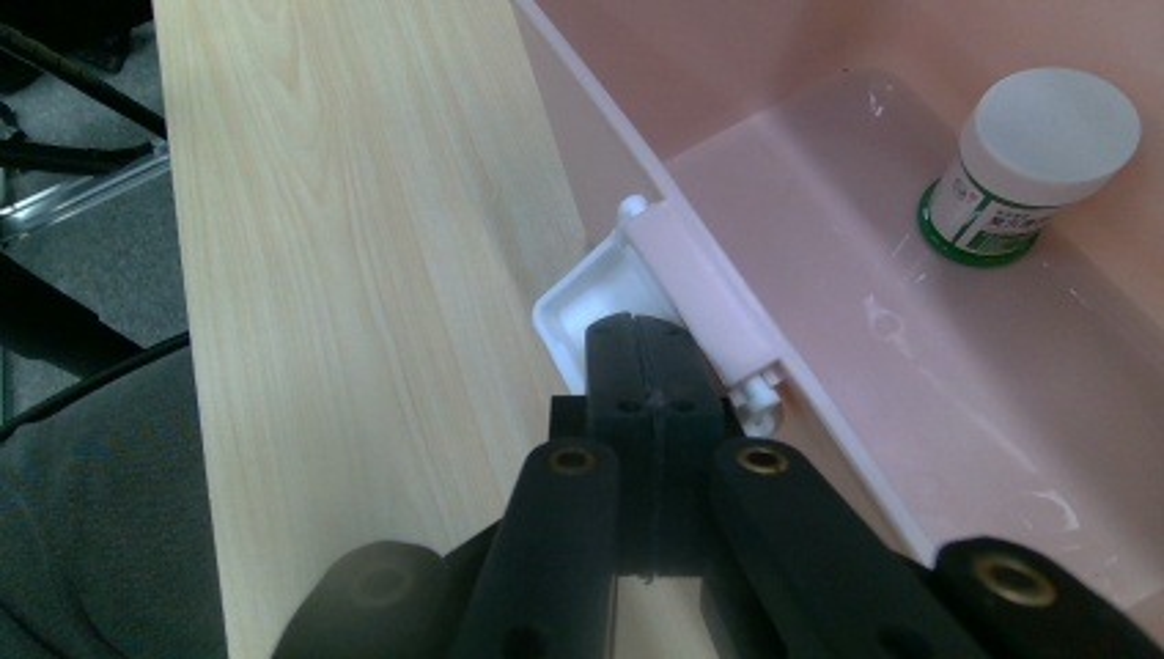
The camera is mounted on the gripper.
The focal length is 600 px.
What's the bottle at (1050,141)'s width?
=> roughly 3.7 centimeters
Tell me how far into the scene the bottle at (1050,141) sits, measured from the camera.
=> roughly 17.1 centimeters
